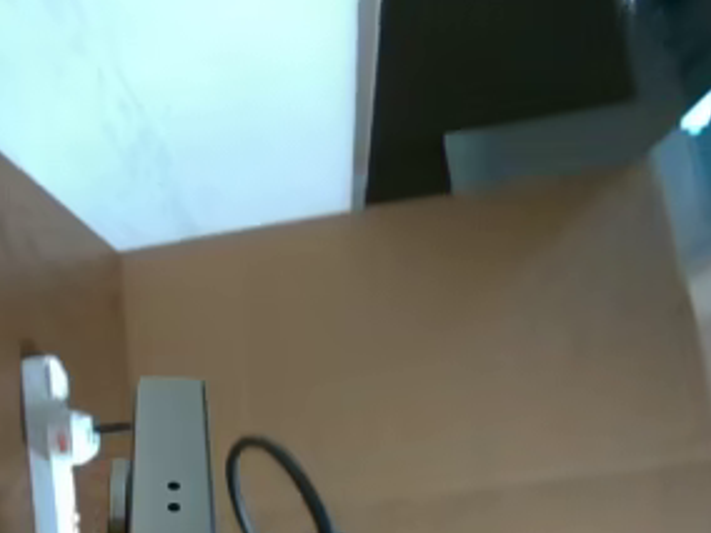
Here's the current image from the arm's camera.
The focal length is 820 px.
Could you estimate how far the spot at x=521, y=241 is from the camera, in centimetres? 121.7 centimetres
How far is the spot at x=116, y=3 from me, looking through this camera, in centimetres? 57.2 centimetres
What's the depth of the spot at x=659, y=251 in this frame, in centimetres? 121.8 centimetres
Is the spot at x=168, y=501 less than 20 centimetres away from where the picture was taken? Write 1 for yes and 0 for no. 1
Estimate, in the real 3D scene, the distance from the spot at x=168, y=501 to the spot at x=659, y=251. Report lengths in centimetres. 120.8 centimetres
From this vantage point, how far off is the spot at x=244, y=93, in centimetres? 77.1 centimetres
